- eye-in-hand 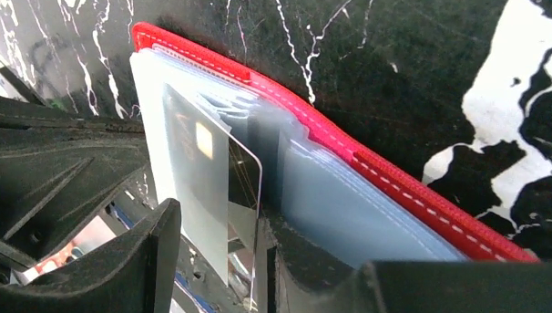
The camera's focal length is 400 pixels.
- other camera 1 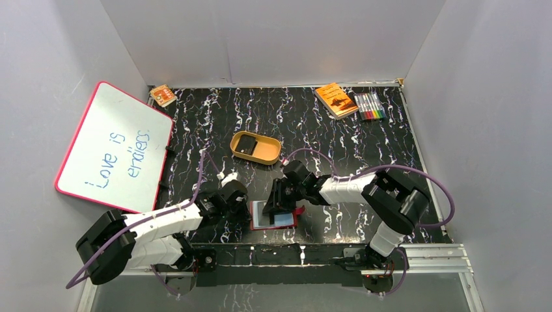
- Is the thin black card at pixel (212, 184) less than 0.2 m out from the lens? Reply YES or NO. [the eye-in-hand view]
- YES
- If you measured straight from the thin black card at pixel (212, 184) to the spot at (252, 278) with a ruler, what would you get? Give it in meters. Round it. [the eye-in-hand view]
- approximately 0.05 m
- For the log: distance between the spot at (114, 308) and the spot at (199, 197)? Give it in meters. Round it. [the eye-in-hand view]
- approximately 0.08 m
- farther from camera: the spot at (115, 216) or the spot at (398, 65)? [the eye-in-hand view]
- the spot at (115, 216)
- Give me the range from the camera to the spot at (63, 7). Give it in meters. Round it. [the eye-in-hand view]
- approximately 0.20 m
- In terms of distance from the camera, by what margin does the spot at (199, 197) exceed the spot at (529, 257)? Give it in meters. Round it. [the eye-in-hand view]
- approximately 0.06 m
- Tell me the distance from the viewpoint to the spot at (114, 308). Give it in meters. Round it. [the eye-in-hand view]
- approximately 0.07 m
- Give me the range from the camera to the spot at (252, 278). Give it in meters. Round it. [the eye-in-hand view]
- approximately 0.17 m
